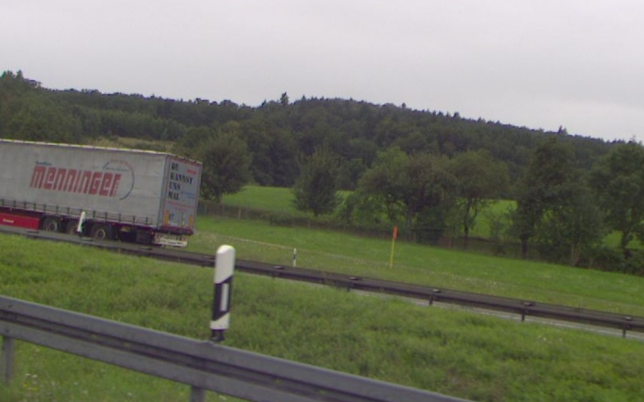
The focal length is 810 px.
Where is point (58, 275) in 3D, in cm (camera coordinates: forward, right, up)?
(1247, -410, -111)

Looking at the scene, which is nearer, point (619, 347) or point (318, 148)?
point (619, 347)

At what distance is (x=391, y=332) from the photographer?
1055 centimetres

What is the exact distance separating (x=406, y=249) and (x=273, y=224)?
44.1ft

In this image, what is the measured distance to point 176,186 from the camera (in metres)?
32.1

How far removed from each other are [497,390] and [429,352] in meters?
1.07

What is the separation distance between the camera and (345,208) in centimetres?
7096

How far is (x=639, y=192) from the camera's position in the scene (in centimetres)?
6776

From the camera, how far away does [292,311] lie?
11.0m

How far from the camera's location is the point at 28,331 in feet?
20.4

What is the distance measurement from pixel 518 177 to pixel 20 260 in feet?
194

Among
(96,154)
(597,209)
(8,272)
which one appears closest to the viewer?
(8,272)

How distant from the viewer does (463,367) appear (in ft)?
30.2

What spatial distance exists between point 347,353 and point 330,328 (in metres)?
0.82

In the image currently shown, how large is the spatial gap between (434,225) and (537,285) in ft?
63.0

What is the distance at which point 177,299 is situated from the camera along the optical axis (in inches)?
444

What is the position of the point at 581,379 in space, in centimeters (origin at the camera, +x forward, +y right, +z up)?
(896, 287, -191)

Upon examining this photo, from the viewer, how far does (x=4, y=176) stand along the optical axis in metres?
35.8

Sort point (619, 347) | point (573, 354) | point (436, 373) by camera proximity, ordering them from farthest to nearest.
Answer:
point (619, 347), point (573, 354), point (436, 373)

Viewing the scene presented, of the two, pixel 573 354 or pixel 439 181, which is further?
pixel 439 181

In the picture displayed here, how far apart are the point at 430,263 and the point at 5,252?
131ft

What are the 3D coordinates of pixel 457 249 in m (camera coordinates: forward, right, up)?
(64.95, 10.82, -3.78)

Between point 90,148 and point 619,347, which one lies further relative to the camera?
point 90,148
